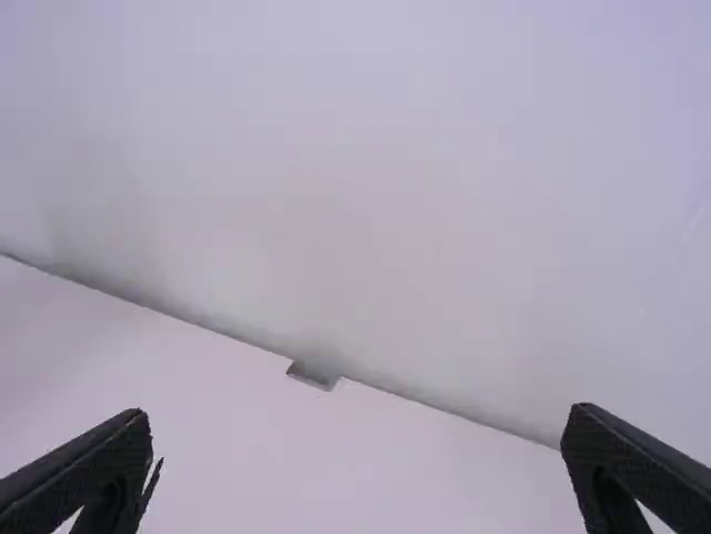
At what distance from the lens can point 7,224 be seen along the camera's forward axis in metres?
0.714

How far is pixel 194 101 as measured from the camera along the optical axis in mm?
489

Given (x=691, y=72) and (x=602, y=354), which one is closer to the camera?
(x=691, y=72)

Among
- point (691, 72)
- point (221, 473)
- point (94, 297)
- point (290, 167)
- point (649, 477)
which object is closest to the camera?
point (649, 477)

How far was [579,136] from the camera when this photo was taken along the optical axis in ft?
1.222

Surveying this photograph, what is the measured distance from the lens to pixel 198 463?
1.439 feet

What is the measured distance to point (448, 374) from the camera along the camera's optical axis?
1.765ft

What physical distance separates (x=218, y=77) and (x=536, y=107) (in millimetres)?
324

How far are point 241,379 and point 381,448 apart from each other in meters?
0.193

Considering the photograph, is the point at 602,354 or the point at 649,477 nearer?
the point at 649,477

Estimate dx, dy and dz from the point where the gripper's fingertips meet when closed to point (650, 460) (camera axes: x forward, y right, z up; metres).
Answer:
(-0.027, 0.046, 0.005)

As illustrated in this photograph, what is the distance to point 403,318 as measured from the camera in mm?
524

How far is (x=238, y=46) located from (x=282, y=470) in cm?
43.5

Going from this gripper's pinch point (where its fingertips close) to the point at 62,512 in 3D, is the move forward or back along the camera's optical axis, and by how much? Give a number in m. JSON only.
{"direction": "back", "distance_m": 0.027}

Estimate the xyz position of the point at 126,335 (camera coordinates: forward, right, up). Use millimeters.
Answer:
(587, -313, -86)

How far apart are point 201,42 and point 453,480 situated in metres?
0.532

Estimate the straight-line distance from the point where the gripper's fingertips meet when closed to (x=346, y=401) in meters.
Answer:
0.458

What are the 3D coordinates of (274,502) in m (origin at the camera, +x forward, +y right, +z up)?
(0.414, -0.078, -0.220)

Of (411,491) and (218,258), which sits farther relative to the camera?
(218,258)

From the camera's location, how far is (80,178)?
1.995 feet

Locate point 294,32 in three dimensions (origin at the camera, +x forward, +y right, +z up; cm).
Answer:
(41.6, -6.0, 23.0)

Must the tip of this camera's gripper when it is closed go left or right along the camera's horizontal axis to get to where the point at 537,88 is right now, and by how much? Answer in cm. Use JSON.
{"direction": "right", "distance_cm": 15.2}

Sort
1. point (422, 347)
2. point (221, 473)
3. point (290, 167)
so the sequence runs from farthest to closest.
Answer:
1. point (422, 347)
2. point (290, 167)
3. point (221, 473)

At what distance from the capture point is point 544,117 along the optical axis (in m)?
0.375

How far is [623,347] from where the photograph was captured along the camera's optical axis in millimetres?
444

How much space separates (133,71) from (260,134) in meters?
0.173

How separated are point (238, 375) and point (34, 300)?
1.106 feet
